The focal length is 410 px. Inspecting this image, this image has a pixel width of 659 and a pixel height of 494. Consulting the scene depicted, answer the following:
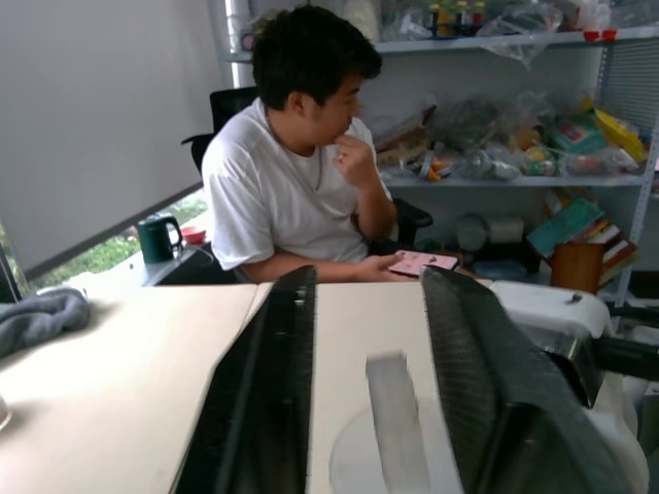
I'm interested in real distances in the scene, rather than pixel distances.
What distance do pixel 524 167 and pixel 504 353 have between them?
5.185 feet

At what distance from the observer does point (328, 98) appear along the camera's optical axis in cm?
78.2

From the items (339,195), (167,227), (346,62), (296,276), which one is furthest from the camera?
(167,227)

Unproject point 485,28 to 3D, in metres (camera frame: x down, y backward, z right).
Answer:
(-0.699, -1.270, 0.489)

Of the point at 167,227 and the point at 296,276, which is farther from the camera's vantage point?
the point at 167,227

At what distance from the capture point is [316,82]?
765mm

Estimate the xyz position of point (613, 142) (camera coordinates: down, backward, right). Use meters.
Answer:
(-0.373, -1.402, 0.986)

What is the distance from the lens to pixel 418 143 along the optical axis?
1531 millimetres

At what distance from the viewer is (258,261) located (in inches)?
35.29

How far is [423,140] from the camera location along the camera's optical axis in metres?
1.54

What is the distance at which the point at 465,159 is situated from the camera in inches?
57.52

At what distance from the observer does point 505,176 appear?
1.44 meters

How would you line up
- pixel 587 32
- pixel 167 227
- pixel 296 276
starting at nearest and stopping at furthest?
pixel 296 276 < pixel 587 32 < pixel 167 227

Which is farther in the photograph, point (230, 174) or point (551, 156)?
point (551, 156)

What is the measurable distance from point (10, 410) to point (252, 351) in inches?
20.15

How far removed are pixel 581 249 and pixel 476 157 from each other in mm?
473

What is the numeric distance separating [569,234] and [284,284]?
1.56 m

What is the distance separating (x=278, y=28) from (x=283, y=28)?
0.01 m

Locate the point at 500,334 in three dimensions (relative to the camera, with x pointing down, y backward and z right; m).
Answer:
(0.014, -0.068, 0.029)

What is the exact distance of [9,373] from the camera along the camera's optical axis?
1.590ft

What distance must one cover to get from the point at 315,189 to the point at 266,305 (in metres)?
0.84

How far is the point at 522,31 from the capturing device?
1.25 metres
